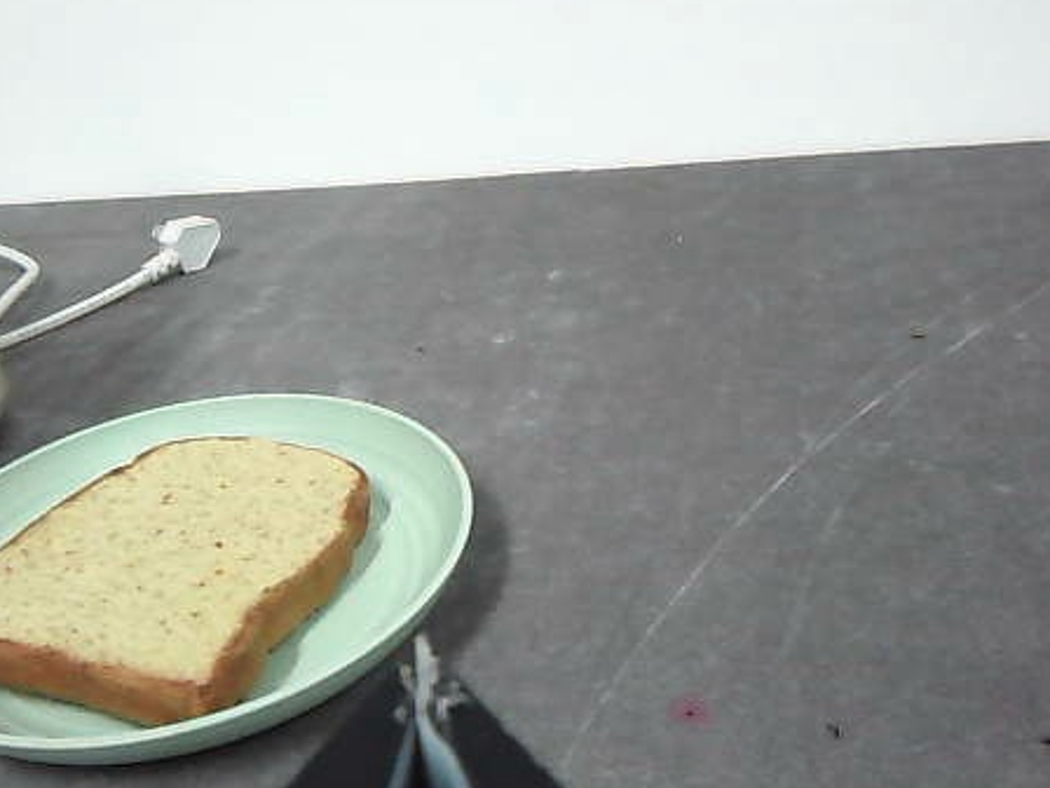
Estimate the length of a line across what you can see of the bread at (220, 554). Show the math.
Real size ≈ 13.5 cm
Edge pixels: (20, 688), (352, 467)
Apparent size = √((352 - 20)² + (688 - 467)²) = 399 px
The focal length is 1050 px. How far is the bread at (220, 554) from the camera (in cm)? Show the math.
Depth = focal length · real size / apparent size = 1050 · 13.5 / 399 = 35.5 cm
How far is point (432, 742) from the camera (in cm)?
10.9
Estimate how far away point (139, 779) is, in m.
0.297
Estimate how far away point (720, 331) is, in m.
0.490
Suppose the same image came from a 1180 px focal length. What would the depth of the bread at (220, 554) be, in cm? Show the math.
Depth = focal length · real size / apparent size = 1180 · 13.5 / 399 = 39.9 cm
